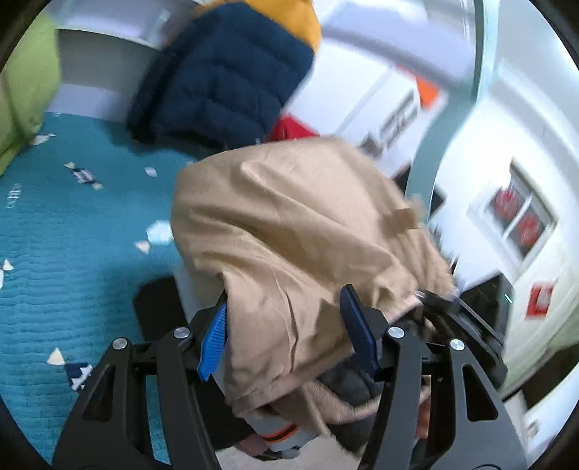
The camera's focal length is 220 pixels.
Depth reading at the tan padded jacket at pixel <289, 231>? 0.4 feet
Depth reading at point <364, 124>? 5.5 feet
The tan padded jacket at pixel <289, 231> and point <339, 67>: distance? 5.4 feet
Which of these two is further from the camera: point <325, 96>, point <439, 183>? point <439, 183>
